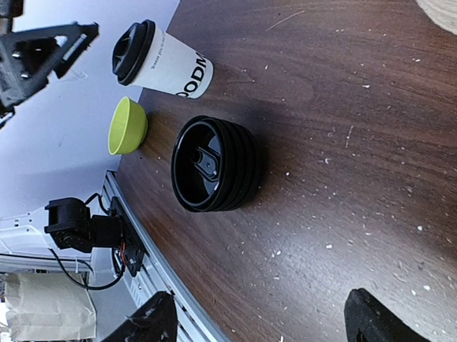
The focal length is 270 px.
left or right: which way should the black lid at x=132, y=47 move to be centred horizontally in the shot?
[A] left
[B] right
[B] right
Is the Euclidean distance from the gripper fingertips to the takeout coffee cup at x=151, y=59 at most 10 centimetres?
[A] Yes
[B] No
[B] No
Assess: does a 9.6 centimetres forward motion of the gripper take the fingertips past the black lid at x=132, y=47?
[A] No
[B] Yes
[A] No
